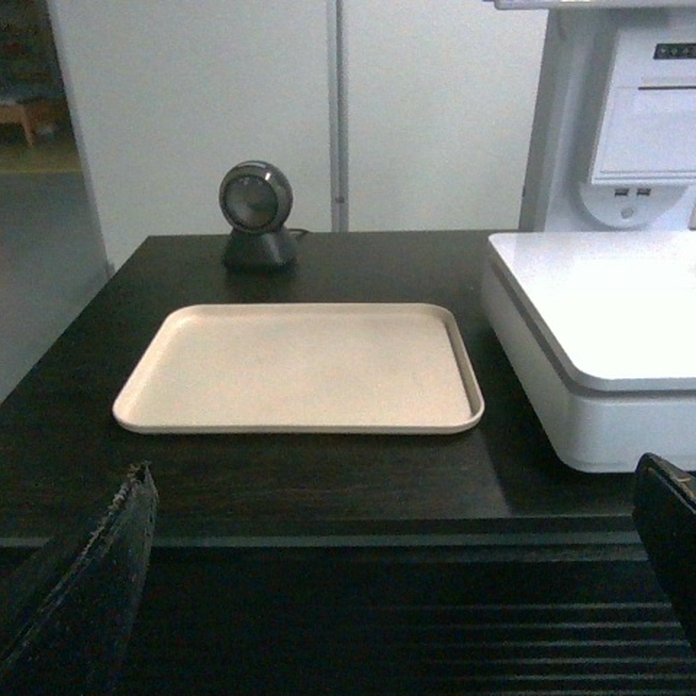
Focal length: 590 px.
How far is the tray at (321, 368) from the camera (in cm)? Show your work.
Real size: about 30.3 cm
Endpoints: (135, 368), (470, 368)
Size in the image = 470 - 135 = 335 px
Depth = focal length * real size / size in the image = 590 * 30.3 / 335 = 53.4 cm
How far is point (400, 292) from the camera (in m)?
0.699
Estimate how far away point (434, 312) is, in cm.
62.5
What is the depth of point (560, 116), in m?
0.629
